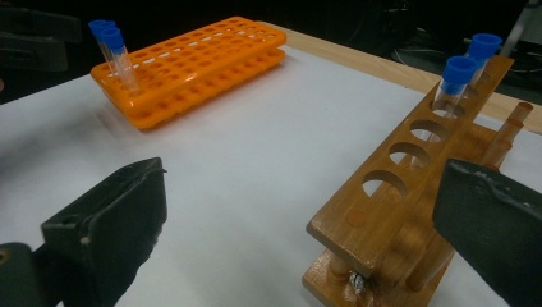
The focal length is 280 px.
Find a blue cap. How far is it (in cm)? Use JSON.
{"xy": [486, 41], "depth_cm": 18.6}
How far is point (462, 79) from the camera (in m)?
0.163
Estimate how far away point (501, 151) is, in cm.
18.1
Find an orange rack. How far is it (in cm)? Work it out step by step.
Position in the image: (194, 65)
Opposite edges: (113, 100), (286, 37)
Size in pixels = √((286 - 113)² + (100 - 37)²) = 184 px
Real size ≈ 23.8 cm
Depth = focal length · real size / size in pixels = 280 · 23.8 / 184 = 36.2 cm
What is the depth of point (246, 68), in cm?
38.7
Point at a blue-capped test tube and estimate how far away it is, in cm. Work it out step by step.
Position in the image: (111, 36)
Opposite edges: (108, 29), (132, 88)
Size in pixels = √((132 - 108)² + (88 - 29)²) = 64 px
Real size ≈ 5.9 cm
Depth = focal length · real size / size in pixels = 280 · 5.9 / 64 = 25.8 cm
